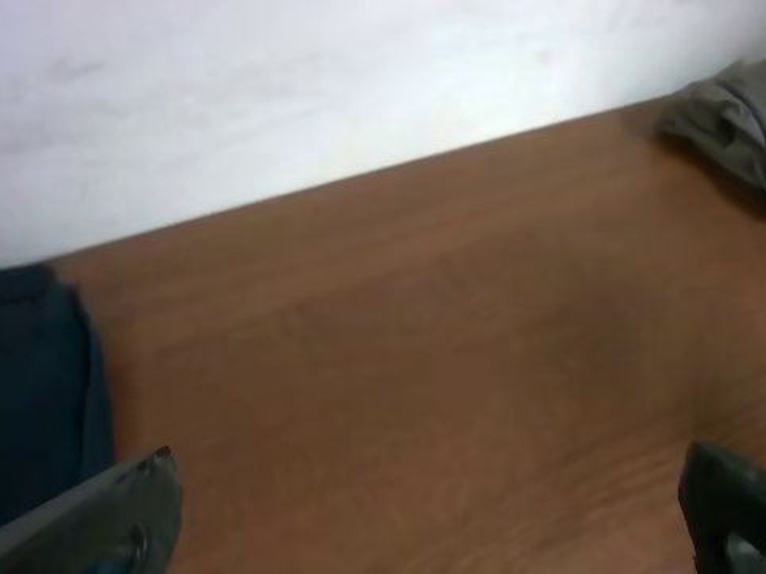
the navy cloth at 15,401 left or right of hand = left
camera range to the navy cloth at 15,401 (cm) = 35.5
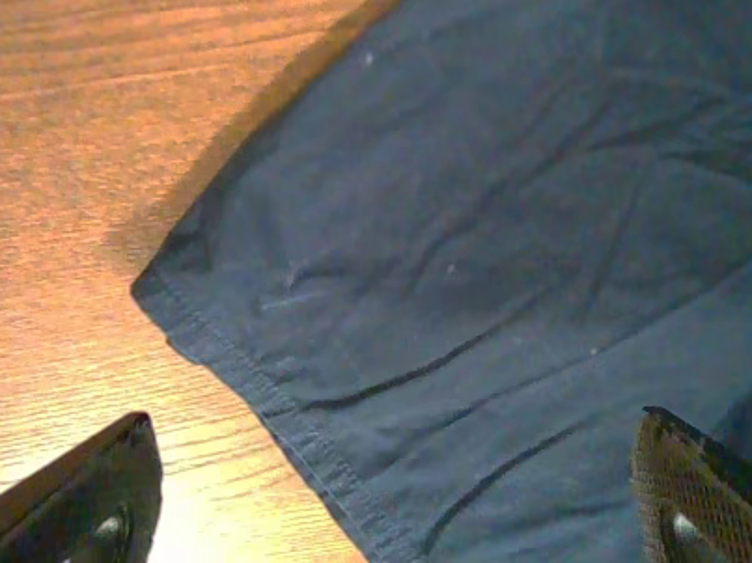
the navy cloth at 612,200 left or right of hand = right
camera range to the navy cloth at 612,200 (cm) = 23.7
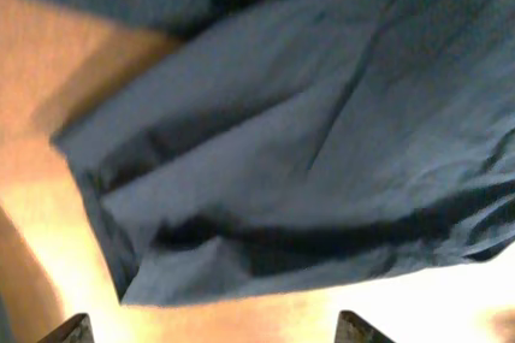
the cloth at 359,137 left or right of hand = right
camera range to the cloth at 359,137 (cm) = 33.9
